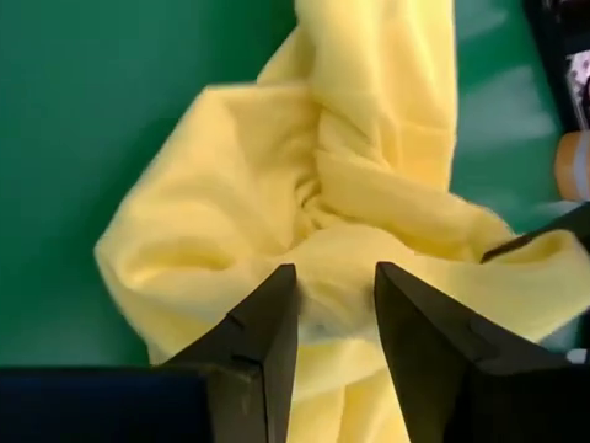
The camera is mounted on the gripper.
At what distance from the camera does the spot at <583, 105> appear?
It's roughly 484 mm from the lens.
So is the spot at <121, 284> further from the camera than 50 mm, would you say?
yes
How far is the spot at <583, 105> located from the spot at <484, 416>?
About 565 mm apart.
Where along the depth axis is the spot at <454, 166>, counting from the camera?
Roughly 313 mm.
Can you tell how far the spot at <128, 351> is from the camera?
Looks like 150 mm.
